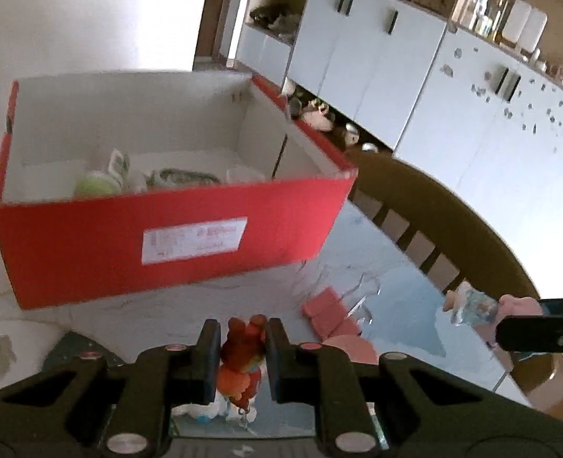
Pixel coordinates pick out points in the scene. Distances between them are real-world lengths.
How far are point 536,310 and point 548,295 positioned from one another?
1759mm

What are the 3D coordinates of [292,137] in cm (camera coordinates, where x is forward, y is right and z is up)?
(36.9, 1.2, 8.8)

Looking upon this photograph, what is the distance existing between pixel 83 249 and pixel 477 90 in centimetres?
178.7

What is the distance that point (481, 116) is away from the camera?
1.562m

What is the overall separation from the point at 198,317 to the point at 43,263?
122 millimetres

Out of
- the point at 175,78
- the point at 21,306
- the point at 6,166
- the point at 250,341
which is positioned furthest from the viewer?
the point at 175,78

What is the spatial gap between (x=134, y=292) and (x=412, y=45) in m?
1.891

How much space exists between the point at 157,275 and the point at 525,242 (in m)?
1.760

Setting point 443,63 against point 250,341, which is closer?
point 250,341

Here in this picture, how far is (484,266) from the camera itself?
1.509 feet

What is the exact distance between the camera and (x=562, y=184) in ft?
4.415

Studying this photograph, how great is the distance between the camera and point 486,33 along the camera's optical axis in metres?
1.543

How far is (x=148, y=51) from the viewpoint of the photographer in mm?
1063

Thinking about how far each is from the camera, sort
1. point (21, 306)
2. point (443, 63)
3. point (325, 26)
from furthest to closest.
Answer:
point (325, 26), point (443, 63), point (21, 306)

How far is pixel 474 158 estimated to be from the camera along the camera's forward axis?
164.6 centimetres

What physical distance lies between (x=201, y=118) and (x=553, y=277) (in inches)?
68.34

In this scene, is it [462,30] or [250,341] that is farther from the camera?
[462,30]

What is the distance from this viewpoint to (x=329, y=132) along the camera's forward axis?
7.620 ft

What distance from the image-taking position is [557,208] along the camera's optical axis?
1390mm

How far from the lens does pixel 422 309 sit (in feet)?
1.188

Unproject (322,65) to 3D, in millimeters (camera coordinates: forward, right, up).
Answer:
(2195, 259, 980)

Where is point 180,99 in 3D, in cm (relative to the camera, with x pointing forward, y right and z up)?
(39.9, -10.9, 14.3)

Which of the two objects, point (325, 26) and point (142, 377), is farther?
point (325, 26)
